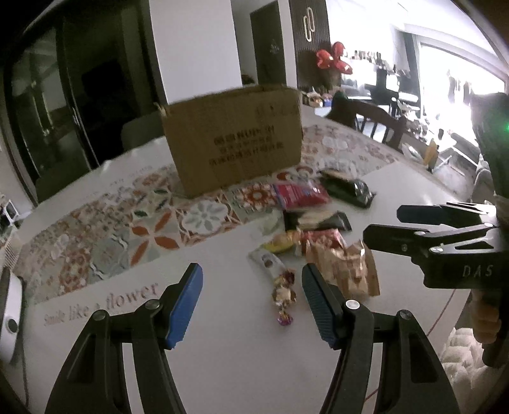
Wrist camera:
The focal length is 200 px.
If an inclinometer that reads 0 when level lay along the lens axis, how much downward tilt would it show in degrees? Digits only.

41

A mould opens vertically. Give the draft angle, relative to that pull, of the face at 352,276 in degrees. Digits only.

57

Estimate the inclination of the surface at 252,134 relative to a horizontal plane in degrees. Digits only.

88

